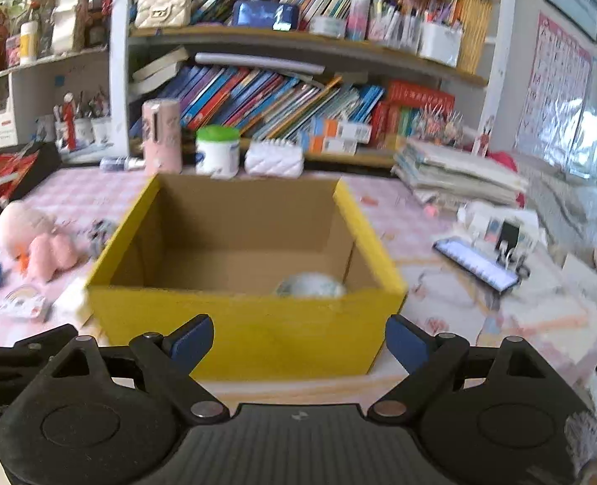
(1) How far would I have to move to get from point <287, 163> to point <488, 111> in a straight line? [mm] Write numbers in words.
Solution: five hundred eighty-nine millimetres
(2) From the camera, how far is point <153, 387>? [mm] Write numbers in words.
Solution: sixty-five millimetres
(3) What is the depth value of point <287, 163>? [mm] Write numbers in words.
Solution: six hundred fifty-nine millimetres
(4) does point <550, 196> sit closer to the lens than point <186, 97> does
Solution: no
